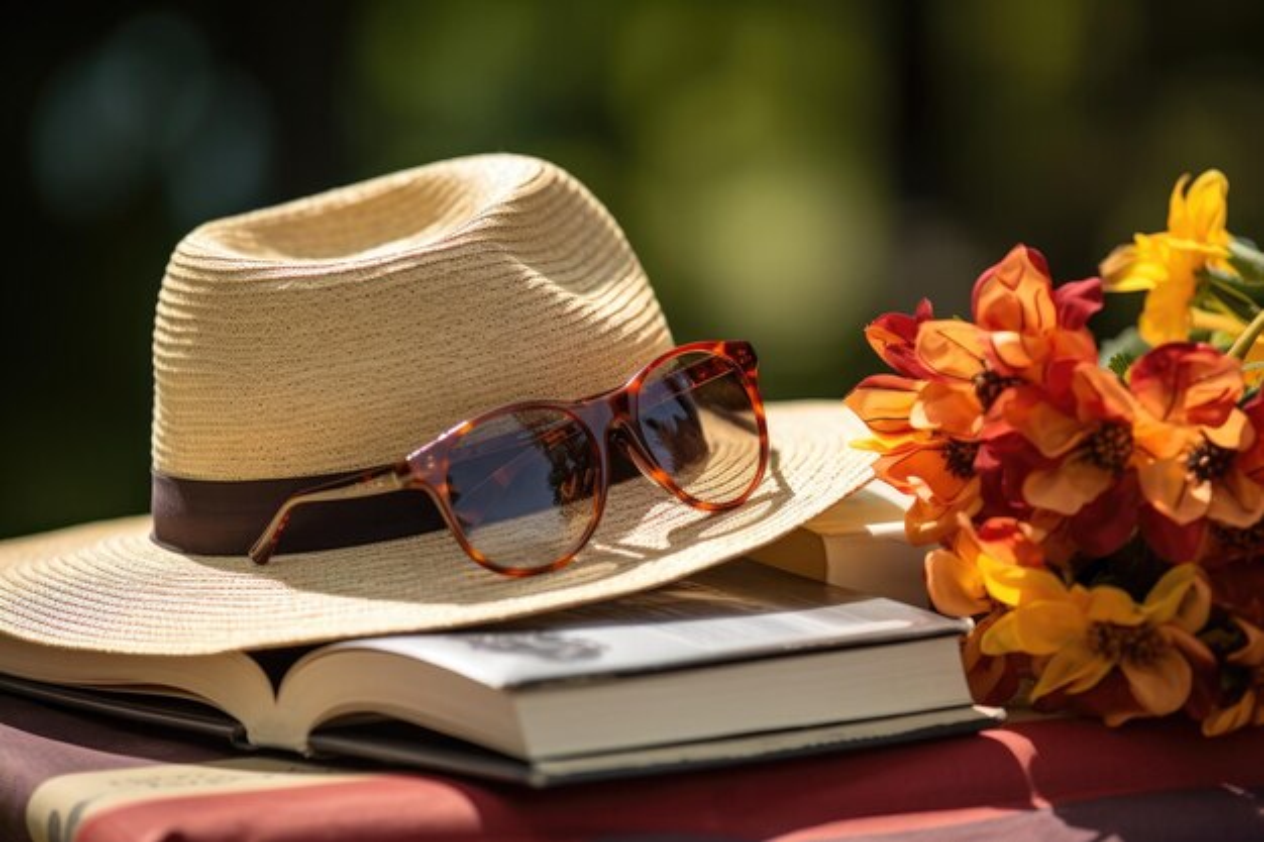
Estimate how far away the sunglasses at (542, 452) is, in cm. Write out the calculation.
Endpoints: (249, 559), (760, 380)
Actual size: about 16.9 cm
Size in pixels = sqrt((760 - 249)^2 + (559 - 380)^2) = 541 px
Focal length: about 5120 px
Depth = focal length * actual size / size in pixels = 5120 * 16.9 / 541 = 159.9 cm
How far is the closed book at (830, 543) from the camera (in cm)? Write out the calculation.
Endpoints: (751, 553), (931, 603)
Actual size: about 6.0 cm
Size in pixels = sqrt((931 - 751)^2 + (603 - 553)^2) = 187 px
Depth = focal length * actual size / size in pixels = 5120 * 6.0 / 187 = 164.3 cm
